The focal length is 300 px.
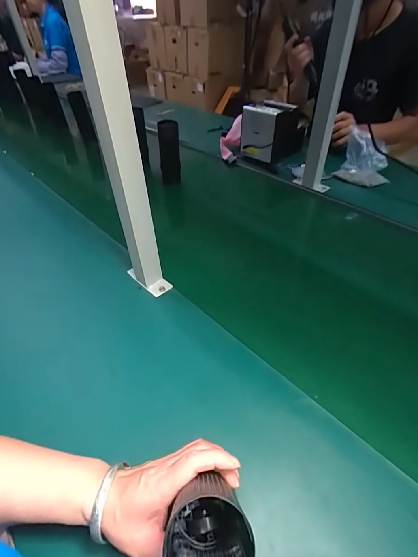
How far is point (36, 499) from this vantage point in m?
0.26

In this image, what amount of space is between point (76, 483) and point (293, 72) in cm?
116.9

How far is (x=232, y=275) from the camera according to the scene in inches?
40.54

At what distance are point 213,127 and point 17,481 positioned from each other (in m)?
1.28

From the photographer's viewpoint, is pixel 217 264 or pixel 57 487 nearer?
pixel 57 487

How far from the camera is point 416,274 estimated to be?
702 millimetres

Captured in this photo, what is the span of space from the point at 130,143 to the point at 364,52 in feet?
2.91

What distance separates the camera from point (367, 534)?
0.981 feet

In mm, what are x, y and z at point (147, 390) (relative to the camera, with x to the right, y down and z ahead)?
(-197, 361, 972)

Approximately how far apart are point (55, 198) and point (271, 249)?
65.8cm

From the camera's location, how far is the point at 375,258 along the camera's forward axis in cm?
79.8

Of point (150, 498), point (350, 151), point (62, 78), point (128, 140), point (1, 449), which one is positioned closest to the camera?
point (150, 498)

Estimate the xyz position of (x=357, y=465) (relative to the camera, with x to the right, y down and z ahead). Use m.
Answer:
(0.167, 0.210, 0.340)

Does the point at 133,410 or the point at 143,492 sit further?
the point at 133,410

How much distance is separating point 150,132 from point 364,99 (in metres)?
0.81

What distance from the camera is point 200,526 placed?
0.22 m

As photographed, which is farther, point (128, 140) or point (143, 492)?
point (128, 140)

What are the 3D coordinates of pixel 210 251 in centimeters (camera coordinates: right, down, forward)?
(0.3, -9.1, 101.2)

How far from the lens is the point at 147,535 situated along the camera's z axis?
24.5 centimetres

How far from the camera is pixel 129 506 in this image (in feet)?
0.83

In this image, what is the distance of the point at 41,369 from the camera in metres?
0.93

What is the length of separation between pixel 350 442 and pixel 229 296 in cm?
70.6

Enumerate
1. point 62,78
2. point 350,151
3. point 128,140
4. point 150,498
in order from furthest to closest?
1. point 62,78
2. point 350,151
3. point 128,140
4. point 150,498
